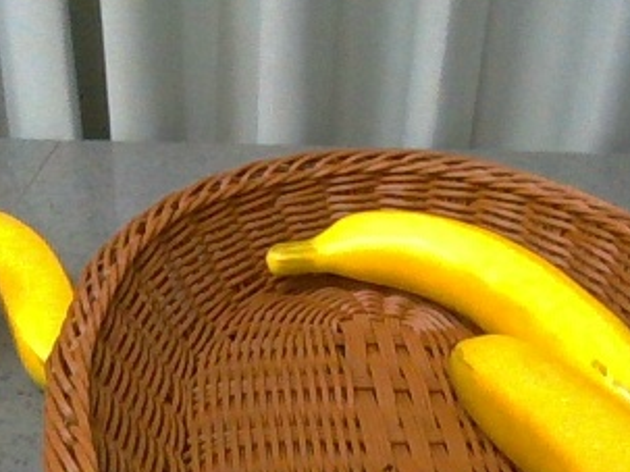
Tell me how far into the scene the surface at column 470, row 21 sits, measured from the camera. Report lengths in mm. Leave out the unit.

635

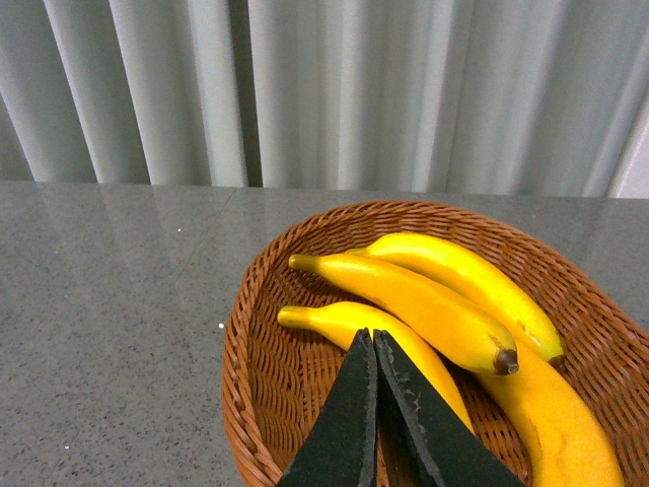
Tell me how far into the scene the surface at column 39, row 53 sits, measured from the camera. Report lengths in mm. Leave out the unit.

544

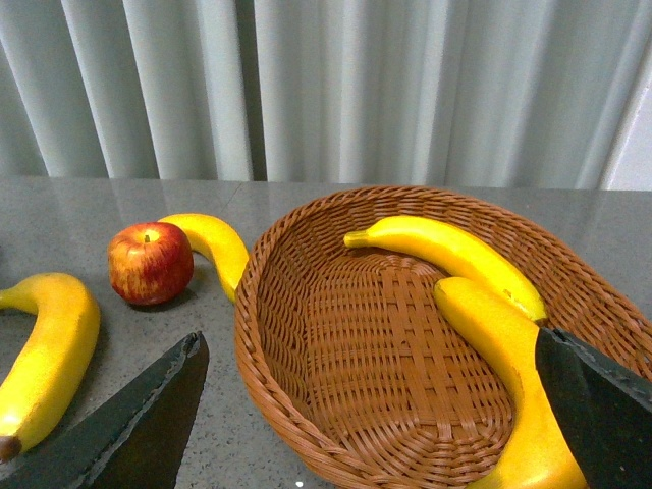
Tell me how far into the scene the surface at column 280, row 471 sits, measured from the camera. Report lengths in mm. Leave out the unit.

232

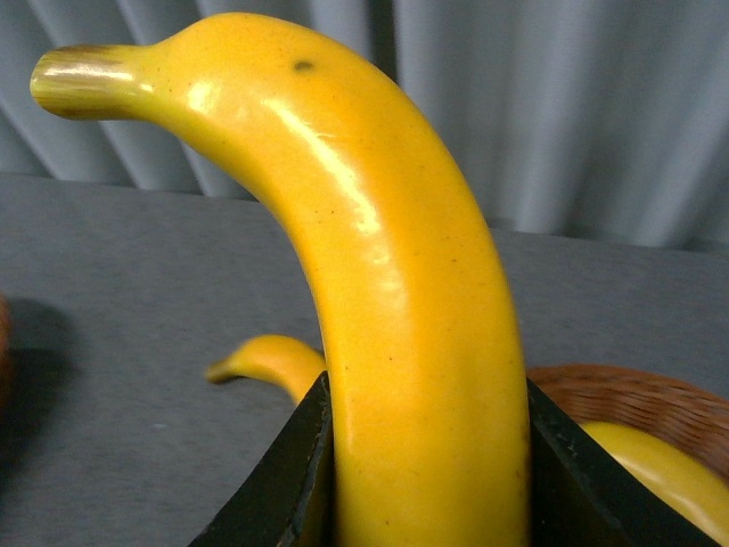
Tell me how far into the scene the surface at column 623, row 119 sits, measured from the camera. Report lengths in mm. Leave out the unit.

381

